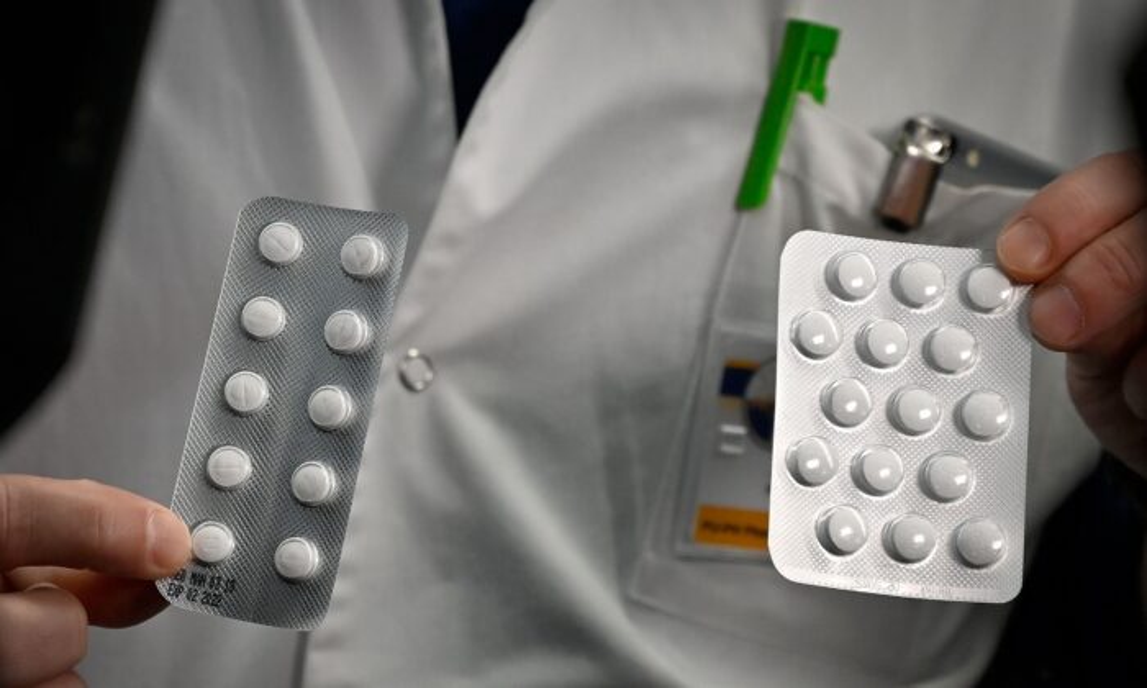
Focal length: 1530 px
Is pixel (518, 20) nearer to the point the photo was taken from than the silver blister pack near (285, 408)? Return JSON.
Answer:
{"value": false}
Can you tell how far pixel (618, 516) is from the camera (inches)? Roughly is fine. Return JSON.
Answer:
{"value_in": 17}
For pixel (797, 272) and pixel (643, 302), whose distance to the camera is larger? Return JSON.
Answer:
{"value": "pixel (643, 302)"}
